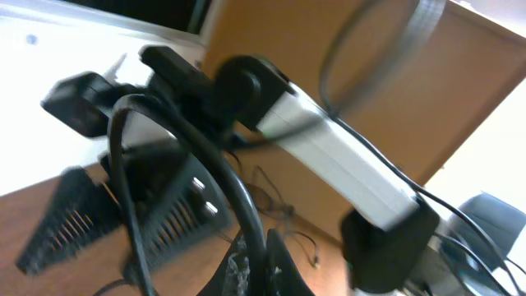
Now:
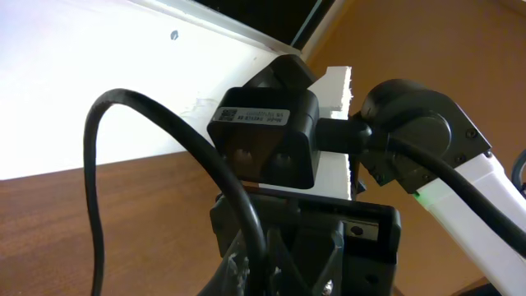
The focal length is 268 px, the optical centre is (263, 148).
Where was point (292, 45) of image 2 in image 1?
[190, 32]
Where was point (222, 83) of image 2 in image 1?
hidden
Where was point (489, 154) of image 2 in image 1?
moved
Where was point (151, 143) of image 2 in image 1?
[51, 163]
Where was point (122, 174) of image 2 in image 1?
[21, 205]
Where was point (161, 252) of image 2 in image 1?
[85, 274]
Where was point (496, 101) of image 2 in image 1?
[377, 57]
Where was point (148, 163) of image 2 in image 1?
[53, 185]
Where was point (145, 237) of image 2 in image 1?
[62, 264]
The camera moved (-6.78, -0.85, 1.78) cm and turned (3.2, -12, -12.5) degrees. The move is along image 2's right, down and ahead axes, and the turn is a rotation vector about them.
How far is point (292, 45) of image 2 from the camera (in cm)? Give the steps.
Same point in image 1: (190, 32)
Lens distortion: small
Without the rotation = (190, 32) rotated by (-3.2, 12, 12.5) degrees = (272, 45)
Shift in x = 272 - 292 = -20 px
Pixels from centre = 272 - 263 = 9 px
Depth = (focal length · move right - pixels from centre · move ahead) / shift = (268 · (-6.78) - 9 · 1.78) / (-20) = (-1817.04 - 16.02) / (-20) = -1833.06 / (-20) = 91.7 cm
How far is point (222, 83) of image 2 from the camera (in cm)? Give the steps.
Same point in image 1: hidden, so can't triangulate
Depth by eye ≈ 71.0 cm
